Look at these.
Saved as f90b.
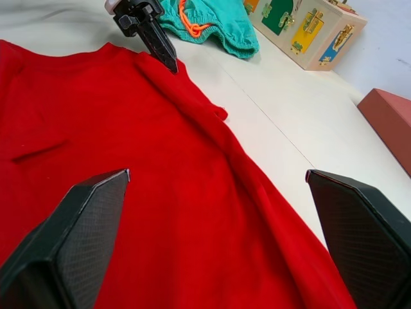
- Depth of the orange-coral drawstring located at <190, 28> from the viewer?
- Measured from the camera, the orange-coral drawstring located at <190, 28> is 46.5 centimetres away.
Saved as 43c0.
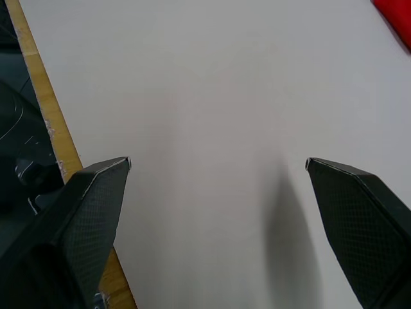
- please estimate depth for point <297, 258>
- From the look of it, point <297, 258> is 10.1 centimetres from the camera.
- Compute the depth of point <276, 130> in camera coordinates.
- The estimated depth of point <276, 130> from the camera is 13.0 centimetres.
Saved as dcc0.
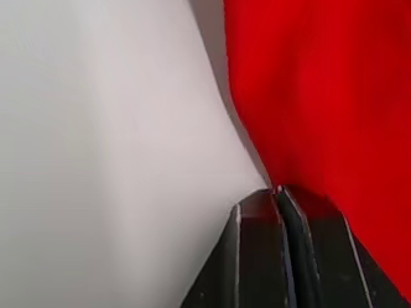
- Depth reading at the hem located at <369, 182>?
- The range from the camera to the hem located at <369, 182> is 10.0 centimetres.
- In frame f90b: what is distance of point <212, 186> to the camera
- Point <212, 186> appears at a camera distance of 24.5 centimetres.
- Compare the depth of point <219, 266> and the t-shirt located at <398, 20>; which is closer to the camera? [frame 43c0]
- When point <219, 266> and the t-shirt located at <398, 20> are compared by distance to the camera, the closer is point <219, 266>.
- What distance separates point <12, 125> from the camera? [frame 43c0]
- Measured from the camera, point <12, 125> is 37.6 centimetres away.
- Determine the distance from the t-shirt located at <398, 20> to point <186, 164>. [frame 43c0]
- The direct distance between the t-shirt located at <398, 20> and point <186, 164> works out to 21.0 centimetres.
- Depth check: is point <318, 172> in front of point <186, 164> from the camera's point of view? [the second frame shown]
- yes
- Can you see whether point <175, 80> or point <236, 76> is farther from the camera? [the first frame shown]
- Looking at point <175, 80> and point <236, 76>, the one further back is point <236, 76>.
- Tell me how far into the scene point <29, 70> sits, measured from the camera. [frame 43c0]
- The camera is separated from point <29, 70> by 14.0 centimetres.
